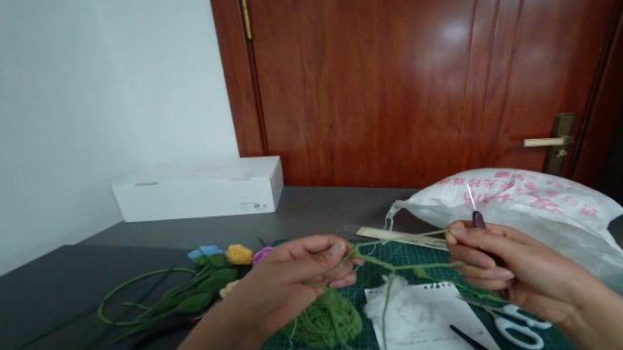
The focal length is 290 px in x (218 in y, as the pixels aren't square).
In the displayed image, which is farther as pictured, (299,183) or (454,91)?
(299,183)

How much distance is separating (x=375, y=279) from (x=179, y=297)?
296 millimetres

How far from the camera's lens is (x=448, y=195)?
497 millimetres

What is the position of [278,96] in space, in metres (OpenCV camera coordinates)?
(-0.092, -0.306, 0.870)

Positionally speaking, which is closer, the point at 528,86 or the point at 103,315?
the point at 103,315

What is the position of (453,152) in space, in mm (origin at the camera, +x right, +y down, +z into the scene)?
(418, -86, 802)

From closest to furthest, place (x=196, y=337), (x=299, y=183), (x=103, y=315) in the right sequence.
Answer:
(x=196, y=337) → (x=103, y=315) → (x=299, y=183)

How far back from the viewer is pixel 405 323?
373 mm

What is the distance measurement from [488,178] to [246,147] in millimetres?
715

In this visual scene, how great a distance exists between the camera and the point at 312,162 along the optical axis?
3.097 feet

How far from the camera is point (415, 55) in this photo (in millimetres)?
723

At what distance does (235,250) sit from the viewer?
54.0cm

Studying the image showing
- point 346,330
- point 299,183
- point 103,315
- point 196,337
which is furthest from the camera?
point 299,183

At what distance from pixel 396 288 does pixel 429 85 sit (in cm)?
66.9

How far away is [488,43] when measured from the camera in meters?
0.662

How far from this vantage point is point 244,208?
0.762 metres

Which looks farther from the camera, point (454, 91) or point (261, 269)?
point (454, 91)

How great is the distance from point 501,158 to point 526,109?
19.3cm

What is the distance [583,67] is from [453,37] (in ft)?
1.153

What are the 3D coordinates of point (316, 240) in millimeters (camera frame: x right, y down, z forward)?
(7, 84, 291)

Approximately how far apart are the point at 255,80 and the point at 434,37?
0.513m

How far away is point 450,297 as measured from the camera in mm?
411

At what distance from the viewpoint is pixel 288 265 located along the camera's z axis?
0.868ft
